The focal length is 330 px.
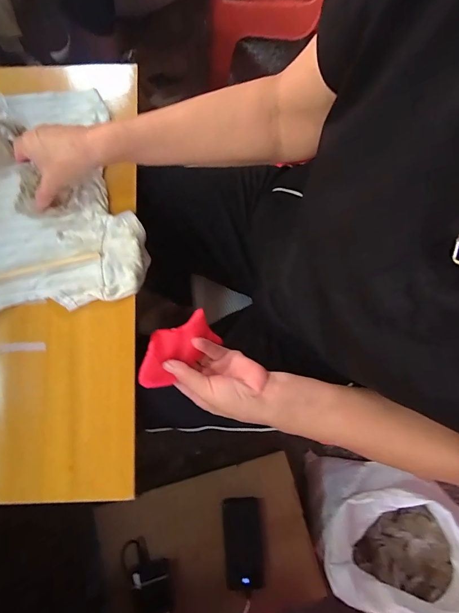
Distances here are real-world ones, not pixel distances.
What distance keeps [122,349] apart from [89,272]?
109 millimetres

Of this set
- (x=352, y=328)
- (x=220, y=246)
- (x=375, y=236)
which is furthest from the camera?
(x=220, y=246)

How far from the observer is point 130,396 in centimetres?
38.7

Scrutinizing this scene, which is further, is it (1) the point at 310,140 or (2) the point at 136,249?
(2) the point at 136,249

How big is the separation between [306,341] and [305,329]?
13 mm

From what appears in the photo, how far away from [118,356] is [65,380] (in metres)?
0.071

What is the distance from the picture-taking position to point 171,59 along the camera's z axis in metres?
1.041

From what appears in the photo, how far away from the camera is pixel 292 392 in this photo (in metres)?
0.352

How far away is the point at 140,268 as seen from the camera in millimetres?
428

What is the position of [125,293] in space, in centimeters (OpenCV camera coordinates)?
(-13.4, -1.6, 41.4)

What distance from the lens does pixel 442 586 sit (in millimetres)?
724

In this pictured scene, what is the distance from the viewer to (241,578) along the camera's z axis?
62.6 cm

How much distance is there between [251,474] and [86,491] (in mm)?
415

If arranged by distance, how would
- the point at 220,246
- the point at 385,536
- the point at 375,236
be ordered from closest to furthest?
the point at 375,236 < the point at 220,246 < the point at 385,536

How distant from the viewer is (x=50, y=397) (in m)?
0.380

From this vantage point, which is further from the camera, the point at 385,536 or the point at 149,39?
the point at 149,39

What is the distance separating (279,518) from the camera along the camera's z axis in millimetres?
685

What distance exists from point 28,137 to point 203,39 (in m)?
0.973

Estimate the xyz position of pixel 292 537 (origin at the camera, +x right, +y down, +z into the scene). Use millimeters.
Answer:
(131, 484, 690)

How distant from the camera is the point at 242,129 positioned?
36.1 centimetres

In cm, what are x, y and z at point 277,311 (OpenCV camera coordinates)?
(6.2, 0.8, 44.9)

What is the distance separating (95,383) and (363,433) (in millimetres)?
302

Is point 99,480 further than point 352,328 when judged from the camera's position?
Yes
